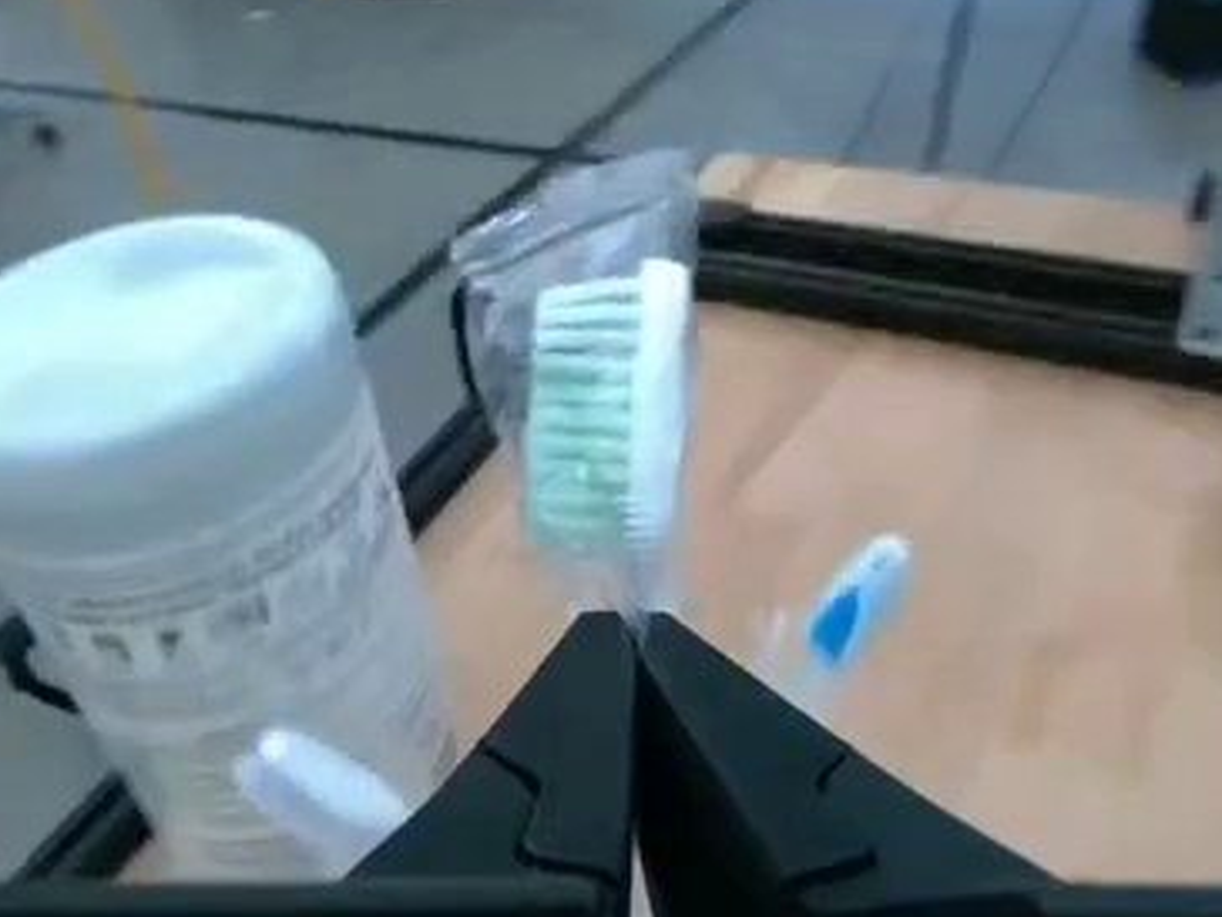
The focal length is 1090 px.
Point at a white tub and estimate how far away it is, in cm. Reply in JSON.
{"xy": [216, 535], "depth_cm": 24.4}
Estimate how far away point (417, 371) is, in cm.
211.2
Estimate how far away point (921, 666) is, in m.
0.407
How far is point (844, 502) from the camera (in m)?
0.480
